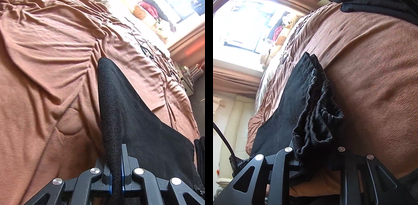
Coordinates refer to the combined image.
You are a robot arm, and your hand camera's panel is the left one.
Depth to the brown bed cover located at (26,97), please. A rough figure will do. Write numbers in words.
eighteen centimetres
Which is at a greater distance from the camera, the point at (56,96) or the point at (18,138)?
the point at (56,96)
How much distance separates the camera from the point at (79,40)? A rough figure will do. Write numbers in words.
thirty-five centimetres
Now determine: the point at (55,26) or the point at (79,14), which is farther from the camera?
the point at (79,14)
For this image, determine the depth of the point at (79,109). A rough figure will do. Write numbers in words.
twenty-four centimetres
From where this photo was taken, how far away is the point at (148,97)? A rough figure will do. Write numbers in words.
forty-two centimetres
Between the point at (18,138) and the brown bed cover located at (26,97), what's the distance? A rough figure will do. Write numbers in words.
seven centimetres
